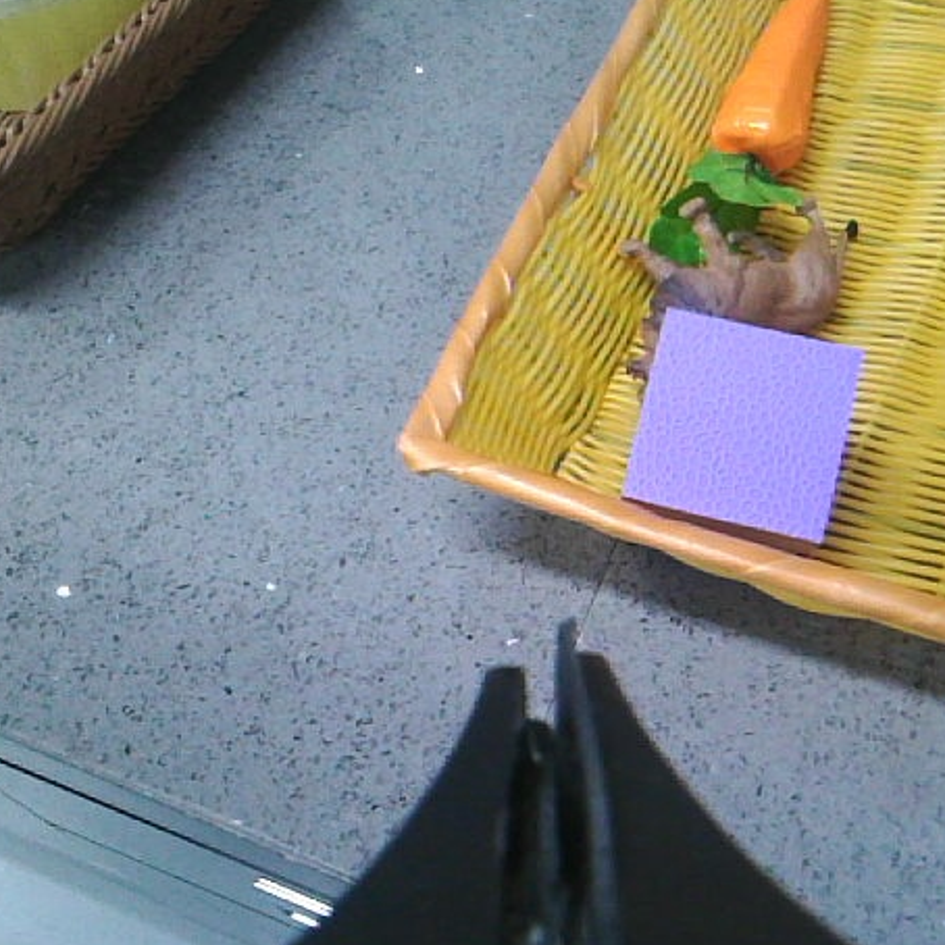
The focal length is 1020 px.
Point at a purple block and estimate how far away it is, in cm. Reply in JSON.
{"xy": [748, 402], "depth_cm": 30.3}
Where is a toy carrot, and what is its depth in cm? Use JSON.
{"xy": [767, 111], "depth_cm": 42.7}
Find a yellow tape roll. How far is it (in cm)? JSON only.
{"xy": [3, 42], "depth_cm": 47.1}
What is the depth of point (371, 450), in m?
0.39
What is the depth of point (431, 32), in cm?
55.4
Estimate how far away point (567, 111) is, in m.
0.51
